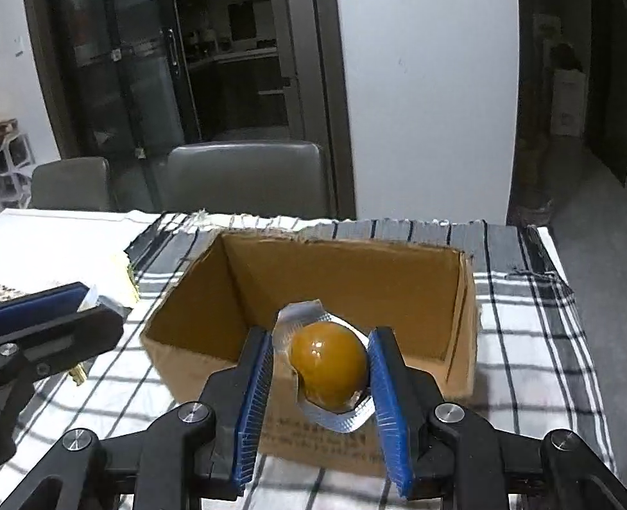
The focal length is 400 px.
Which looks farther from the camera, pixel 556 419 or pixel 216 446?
pixel 556 419

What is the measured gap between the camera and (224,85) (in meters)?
3.369

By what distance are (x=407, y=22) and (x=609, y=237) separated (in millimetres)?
1529

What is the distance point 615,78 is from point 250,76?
303.5 centimetres

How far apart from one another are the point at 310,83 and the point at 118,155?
3.596ft

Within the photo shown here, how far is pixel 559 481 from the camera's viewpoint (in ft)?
0.182

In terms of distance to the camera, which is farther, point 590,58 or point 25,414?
point 590,58

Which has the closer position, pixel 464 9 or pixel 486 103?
pixel 464 9

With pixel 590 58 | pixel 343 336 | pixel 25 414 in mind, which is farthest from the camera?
pixel 590 58

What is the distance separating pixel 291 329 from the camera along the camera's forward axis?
0.130 meters

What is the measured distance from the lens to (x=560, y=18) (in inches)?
95.46

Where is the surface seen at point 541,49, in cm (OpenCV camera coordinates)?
(196.3, -173.0, 264.4)

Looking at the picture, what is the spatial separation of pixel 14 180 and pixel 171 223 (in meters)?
1.733

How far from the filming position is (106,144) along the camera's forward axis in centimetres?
181.8

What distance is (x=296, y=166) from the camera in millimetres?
723

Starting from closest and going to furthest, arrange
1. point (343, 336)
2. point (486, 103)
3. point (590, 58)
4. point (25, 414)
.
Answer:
point (343, 336), point (25, 414), point (486, 103), point (590, 58)

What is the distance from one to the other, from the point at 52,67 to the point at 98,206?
139.3 centimetres

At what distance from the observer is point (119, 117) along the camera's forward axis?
1.707 metres

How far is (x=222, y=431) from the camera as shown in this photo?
0.076m

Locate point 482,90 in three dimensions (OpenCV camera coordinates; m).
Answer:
(0.562, -0.539, 1.144)

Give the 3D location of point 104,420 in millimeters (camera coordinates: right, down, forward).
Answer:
(-236, 190, 376)

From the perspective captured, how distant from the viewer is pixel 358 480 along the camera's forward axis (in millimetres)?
306

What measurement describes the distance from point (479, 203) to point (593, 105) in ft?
7.148
